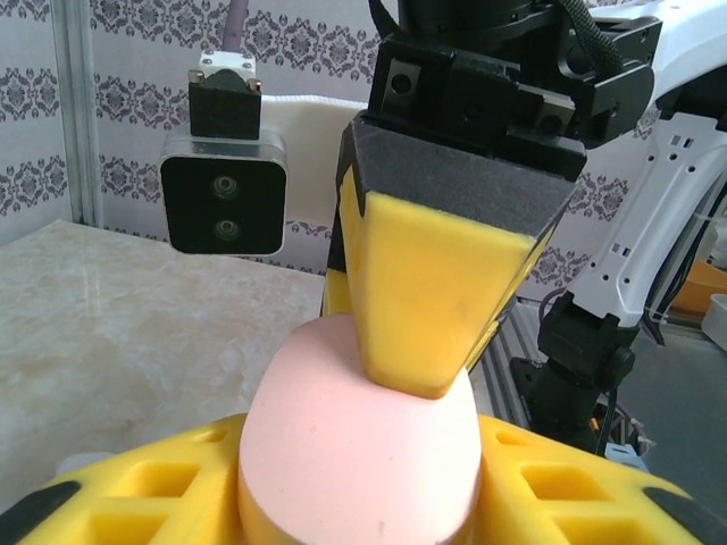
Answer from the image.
Prompt: Which is nearest the camera out of the pink case near (358, 455) and the point at (225, 149)?
Response: the pink case near (358, 455)

Prompt: Which is nearest the camera out of the point at (227, 408) and the point at (635, 397)?
Response: the point at (227, 408)

Prompt: Which is nearest the camera out of the point at (426, 184) and the point at (364, 405)?
Response: the point at (364, 405)

Prompt: Which is nearest the camera out of the point at (500, 178) and the point at (584, 296)?
Response: the point at (500, 178)

Prompt: What is the distance between the point at (426, 184) and the pink case near (358, 455), measured point to point? No need to be exact.
Response: approximately 56 mm

Prompt: Determine the distance from the point at (364, 405) to the point at (227, 408). No need to be exact.
Response: approximately 407 mm

